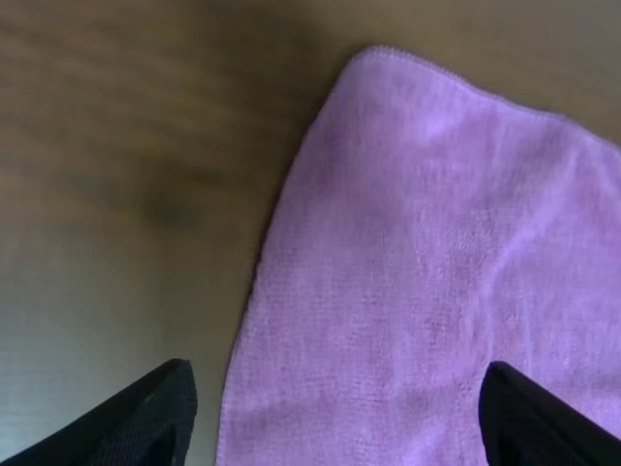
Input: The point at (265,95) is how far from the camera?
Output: It's 19.2 centimetres away.
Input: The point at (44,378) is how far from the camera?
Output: It's 15.4 centimetres away.
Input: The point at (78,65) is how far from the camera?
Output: It's 16.4 centimetres away.
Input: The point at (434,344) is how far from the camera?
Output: It's 22.0 centimetres away.
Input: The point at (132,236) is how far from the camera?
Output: It's 16.8 centimetres away.
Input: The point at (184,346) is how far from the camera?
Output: It's 17.3 centimetres away.
